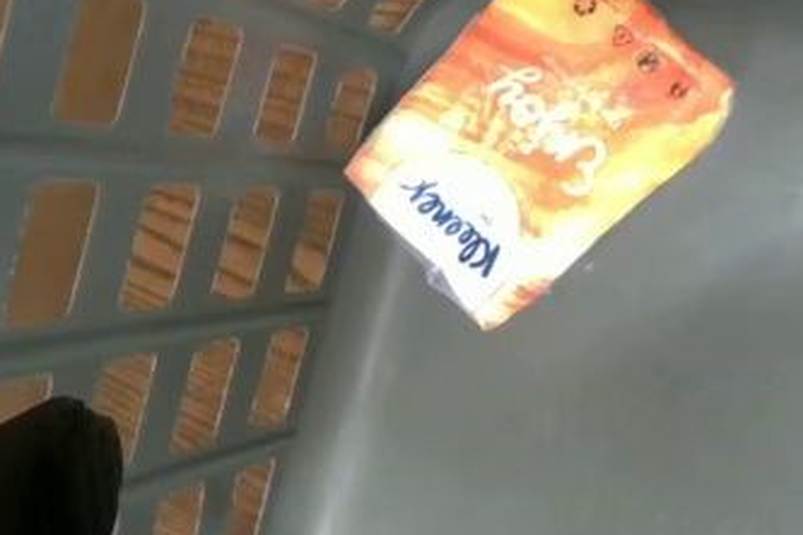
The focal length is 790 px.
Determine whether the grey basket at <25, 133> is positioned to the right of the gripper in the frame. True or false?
false
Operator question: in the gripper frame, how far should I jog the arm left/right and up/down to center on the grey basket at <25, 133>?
7.1 centimetres left, 2.4 centimetres up
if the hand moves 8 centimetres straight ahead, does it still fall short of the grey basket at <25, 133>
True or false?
false
